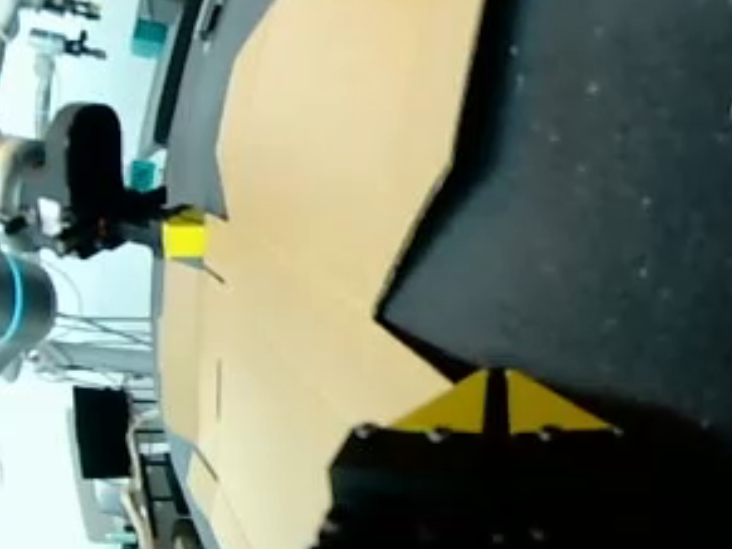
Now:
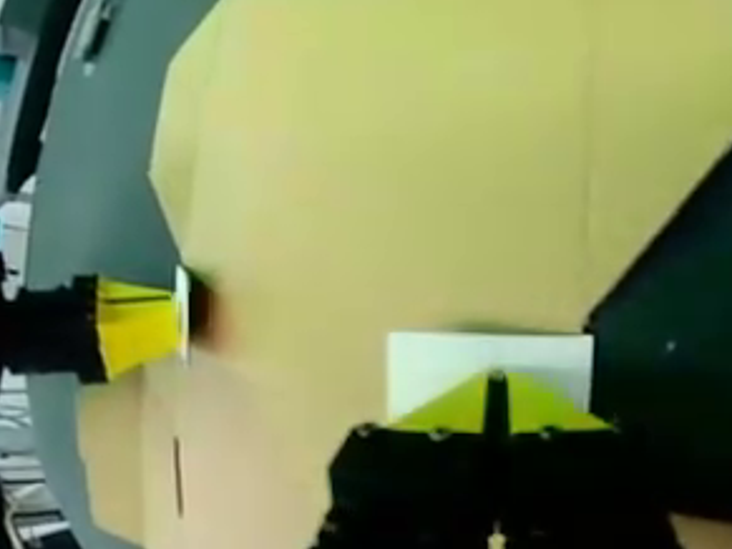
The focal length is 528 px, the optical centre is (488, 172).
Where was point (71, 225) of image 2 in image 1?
[185, 182]
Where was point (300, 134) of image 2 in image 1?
[287, 132]
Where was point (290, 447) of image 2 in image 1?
[263, 367]
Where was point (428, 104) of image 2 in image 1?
[338, 119]
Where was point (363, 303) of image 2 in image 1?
[298, 267]
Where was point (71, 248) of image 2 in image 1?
[183, 201]
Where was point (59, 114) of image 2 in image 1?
[187, 82]
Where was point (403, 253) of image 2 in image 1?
[315, 233]
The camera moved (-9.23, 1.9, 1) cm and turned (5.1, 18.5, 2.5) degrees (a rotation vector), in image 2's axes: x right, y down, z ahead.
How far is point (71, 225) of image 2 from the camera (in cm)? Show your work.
Same point in image 1: (185, 182)
Lens distortion: too large to triangulate
Depth ≈ 34.3 cm
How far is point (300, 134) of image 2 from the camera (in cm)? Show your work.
Same point in image 1: (287, 132)
Lens distortion: too large to triangulate
Depth ≈ 17.6 cm
